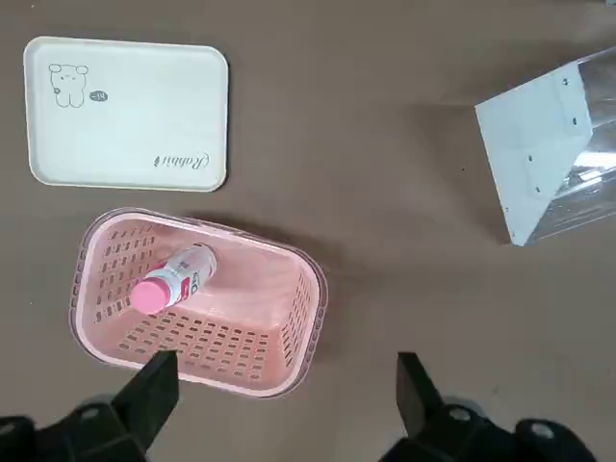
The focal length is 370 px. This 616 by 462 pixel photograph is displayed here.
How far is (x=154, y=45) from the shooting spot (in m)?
0.564

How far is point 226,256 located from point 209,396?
0.253 m

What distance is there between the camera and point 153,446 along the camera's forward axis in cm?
65.6

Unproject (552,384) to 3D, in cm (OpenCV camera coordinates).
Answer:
(43.4, 26.5, 66.0)

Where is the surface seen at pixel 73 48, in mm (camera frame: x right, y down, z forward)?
(-359, -286, 563)

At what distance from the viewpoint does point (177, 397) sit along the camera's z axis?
14.1 cm

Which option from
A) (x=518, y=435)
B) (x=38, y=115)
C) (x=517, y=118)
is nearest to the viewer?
(x=518, y=435)

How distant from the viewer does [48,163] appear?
586 mm

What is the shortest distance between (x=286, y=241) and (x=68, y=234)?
355 millimetres

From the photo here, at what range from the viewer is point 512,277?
2.077 ft

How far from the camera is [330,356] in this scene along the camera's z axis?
0.643 metres

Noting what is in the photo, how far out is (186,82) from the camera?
0.574 metres

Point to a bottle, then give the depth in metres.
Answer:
(174, 280), 0.438 metres

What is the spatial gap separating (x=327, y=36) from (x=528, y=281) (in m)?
0.524

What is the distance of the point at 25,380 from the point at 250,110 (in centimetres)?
59.7

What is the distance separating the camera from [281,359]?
52.1 cm

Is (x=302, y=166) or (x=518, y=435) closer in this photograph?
(x=518, y=435)

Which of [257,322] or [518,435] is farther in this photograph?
[257,322]
